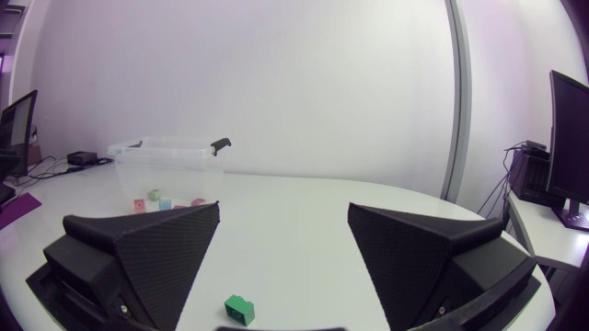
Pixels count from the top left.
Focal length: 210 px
### Give me the range from the camera to the green brick near (238, 309). (Unit: centimetres)
It's about 19.4 centimetres away.

### What's the camera depth reading for point (155, 196) (centimetres)?
39.5 centimetres or so.

### Which is at a greater distance from the camera, point (300, 77) or point (207, 194)?
Point (300, 77) lies farther out.

### Check whether the distance from the camera to point (372, 87) exceeds 110 centimetres. Return a boolean.
False

### How far is the green brick near (238, 309) from point (325, 294) (centimetres)?
That's roughly 13.0 centimetres.

### Estimate the distance between the camera and point (325, 294). (Unit: centimetres)
It's about 25.4 centimetres away.

